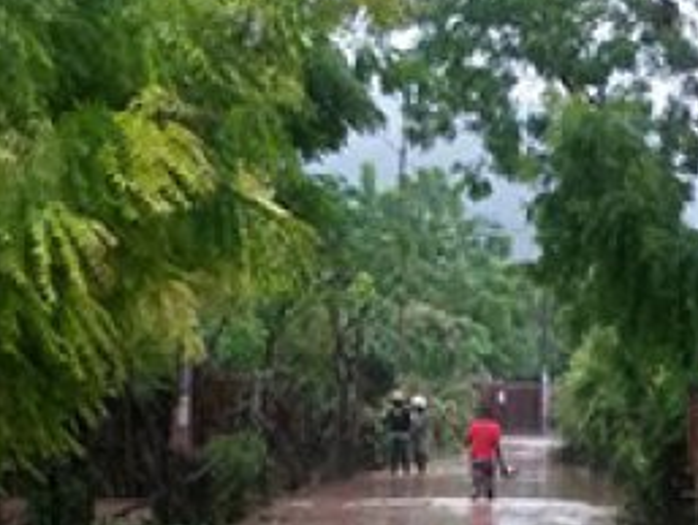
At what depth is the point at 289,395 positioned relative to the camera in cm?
3190

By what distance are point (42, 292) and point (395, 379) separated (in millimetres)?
28702

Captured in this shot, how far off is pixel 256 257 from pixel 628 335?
29.2ft

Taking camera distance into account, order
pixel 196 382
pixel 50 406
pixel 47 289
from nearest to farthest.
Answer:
pixel 47 289 → pixel 50 406 → pixel 196 382

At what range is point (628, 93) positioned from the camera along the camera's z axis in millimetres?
20896

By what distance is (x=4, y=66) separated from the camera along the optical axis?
10.5m

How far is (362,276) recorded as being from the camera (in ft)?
108

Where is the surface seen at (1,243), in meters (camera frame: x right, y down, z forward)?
(-1.86, -0.10, 10.26)

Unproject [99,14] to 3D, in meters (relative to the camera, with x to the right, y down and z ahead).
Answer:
(-1.48, -1.47, 11.37)

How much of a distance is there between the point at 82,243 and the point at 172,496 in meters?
11.2

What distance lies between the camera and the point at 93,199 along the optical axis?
10948 millimetres

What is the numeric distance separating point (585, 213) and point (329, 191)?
279 cm

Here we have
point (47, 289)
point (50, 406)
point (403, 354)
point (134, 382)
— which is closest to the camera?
point (47, 289)

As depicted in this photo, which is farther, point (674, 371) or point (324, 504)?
point (324, 504)

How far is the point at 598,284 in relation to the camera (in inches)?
800

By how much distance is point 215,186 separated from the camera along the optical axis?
11989mm

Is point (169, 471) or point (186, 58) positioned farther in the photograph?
point (169, 471)

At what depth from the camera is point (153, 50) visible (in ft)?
37.9

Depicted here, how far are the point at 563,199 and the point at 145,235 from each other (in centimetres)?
888

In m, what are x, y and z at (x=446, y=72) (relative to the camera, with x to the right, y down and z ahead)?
(1.20, -2.34, 23.13)

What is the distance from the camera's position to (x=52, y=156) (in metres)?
10.5

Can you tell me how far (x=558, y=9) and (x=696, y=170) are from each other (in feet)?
8.68
